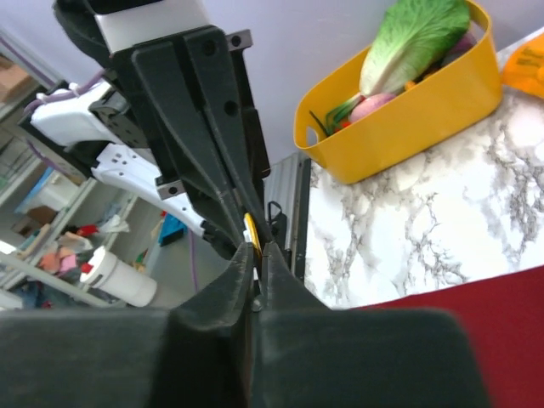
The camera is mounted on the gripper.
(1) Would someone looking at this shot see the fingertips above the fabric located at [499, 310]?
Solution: yes
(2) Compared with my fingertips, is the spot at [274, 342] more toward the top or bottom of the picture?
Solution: bottom
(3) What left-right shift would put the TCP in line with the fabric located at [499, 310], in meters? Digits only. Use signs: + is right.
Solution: +0.226
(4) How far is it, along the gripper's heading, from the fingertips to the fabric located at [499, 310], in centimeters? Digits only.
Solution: 4.6
